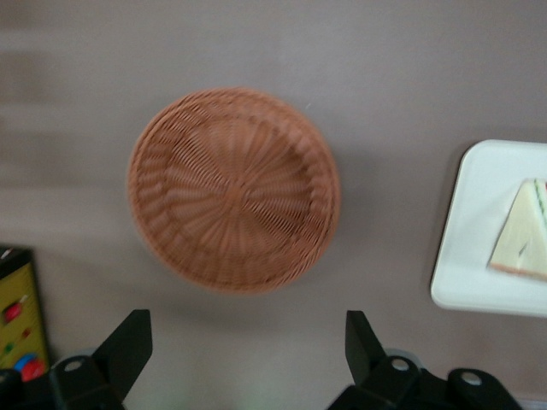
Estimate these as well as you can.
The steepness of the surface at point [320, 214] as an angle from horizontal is 57 degrees.
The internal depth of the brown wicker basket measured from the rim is 0.046 meters.
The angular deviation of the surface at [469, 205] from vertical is 90 degrees.
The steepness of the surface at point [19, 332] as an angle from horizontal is 90 degrees.
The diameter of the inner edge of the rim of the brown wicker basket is 0.275 meters.
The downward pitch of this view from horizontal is 72 degrees.
